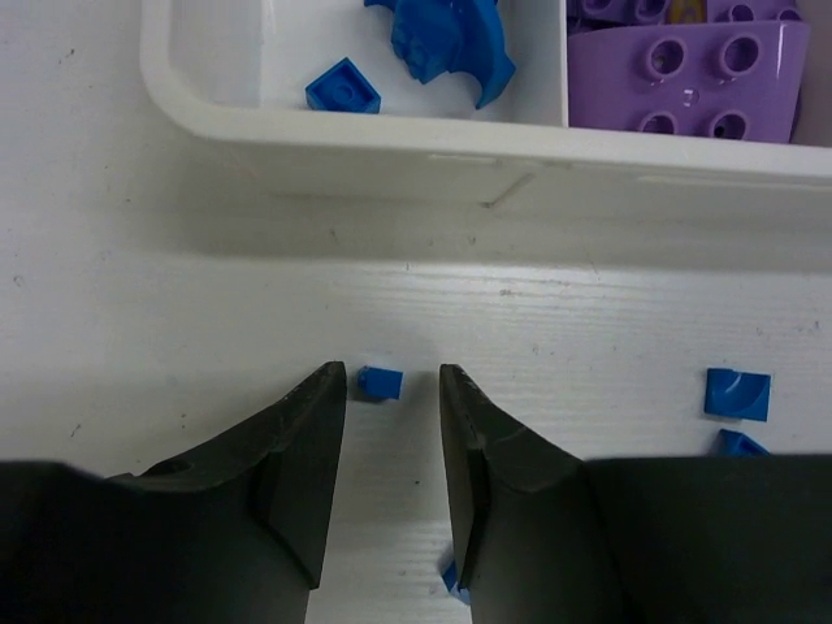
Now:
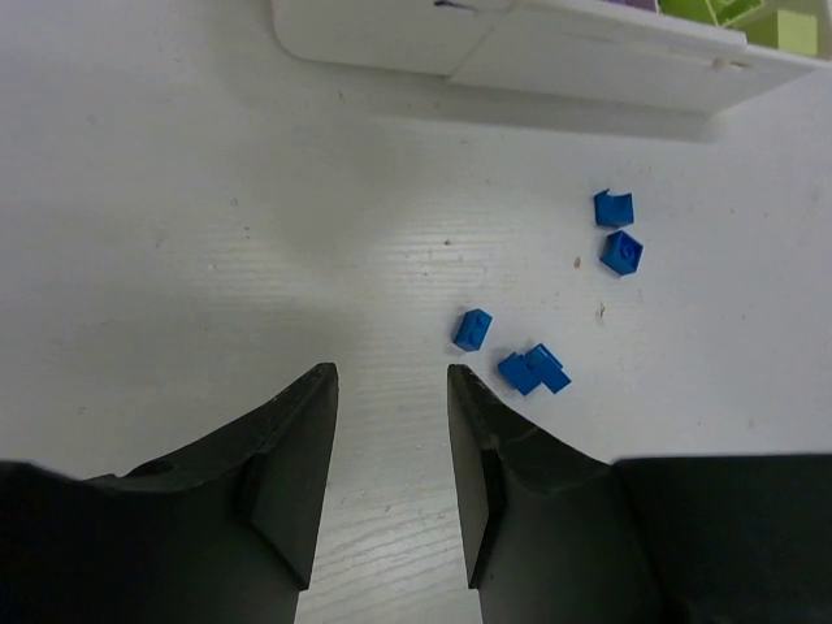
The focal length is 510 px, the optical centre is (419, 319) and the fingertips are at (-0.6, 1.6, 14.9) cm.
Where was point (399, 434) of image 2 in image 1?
out of view
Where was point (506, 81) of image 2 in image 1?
[579, 210]
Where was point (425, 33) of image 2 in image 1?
[443, 178]
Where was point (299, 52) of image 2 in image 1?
[278, 188]
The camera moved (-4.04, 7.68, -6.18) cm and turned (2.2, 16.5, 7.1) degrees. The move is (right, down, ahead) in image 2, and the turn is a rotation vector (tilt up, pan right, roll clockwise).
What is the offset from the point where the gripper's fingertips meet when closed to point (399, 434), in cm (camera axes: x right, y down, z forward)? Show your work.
In image 1: out of view, so can't triangulate
Estimated depth ≈ 19.6 cm
Right of the camera = (x - centre x) · depth / focal length = (399 - 419) · 19.6 / 510 = -0.8 cm
Down from the camera = (y - centre y) · depth / focal length = (434 - 319) · 19.6 / 510 = 4.4 cm
Offset = (right, down, depth) - fingertips = (-0.8, 4.4, 19.6) - (-0.6, 1.6, 14.9) = (-0.2, 2.8, 4.7) cm
Would closing now pinch that exact spot? no
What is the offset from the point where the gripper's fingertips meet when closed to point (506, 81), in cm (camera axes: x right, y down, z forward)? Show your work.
In image 1: (579, 210)
Lens distortion: small
Corrected for the turn = (579, 210) rotated by (-2.2, -16.5, -7.1) degrees = (414, 225)
Disparity in y = 225 - 81 = 144 px
Pixels from centre = 225 - 319 = -94 px
Depth = (focal length · move down - pixels from centre · move ahead) / disparity = (510 · 7.68 - (-94) · (-6.18)) / 144 = (3916.8 - 580.92) / 144 = 3335.88 / 144 = 23.2 cm
Right of the camera = (x - centre x) · depth / focal length = (506 - 419) · 23.2 / 510 = 4.0 cm
Down from the camera = (y - centre y) · depth / focal length = (81 - 319) · 23.2 / 510 = -10.8 cm
Offset = (right, down, depth) - fingertips = (4.0, -10.8, 23.2) - (-0.6, 1.6, 14.9) = (4.6, -12.4, 8.3) cm
Would closing now pinch that exact spot? no
